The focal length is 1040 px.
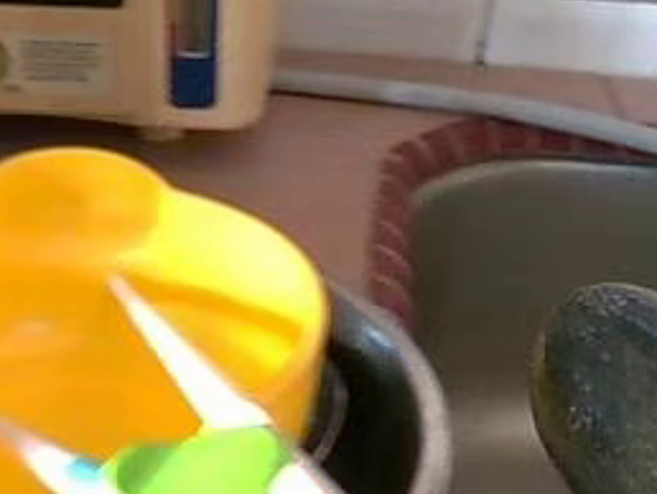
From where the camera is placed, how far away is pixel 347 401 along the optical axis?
0.242 metres

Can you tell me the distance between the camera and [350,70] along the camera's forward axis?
0.501 meters

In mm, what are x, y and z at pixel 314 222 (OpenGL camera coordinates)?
(-6, 8, -362)

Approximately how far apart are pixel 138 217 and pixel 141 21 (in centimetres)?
12.3

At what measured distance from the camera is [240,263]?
0.238 m

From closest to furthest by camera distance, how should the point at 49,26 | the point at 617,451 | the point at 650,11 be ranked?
the point at 617,451
the point at 49,26
the point at 650,11

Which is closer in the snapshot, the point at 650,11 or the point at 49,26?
the point at 49,26

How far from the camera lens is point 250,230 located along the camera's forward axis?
9.33 inches

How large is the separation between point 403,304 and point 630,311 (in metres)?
0.233

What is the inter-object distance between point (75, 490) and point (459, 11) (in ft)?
1.308

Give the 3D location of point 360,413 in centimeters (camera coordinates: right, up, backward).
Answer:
(0.6, -3.8, -23.9)

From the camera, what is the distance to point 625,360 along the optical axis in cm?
9.5

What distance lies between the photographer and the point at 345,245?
35.1 cm

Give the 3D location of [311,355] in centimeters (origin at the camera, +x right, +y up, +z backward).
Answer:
(-0.4, -2.2, -20.6)

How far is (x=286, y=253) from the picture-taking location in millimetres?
229

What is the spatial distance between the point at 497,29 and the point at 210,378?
36.9 cm

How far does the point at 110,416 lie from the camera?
0.783ft

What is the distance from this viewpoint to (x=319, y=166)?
1.316 ft

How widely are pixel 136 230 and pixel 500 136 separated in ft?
0.784

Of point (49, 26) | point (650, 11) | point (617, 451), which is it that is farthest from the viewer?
point (650, 11)

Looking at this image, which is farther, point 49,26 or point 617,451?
point 49,26

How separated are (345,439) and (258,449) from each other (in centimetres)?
9.4
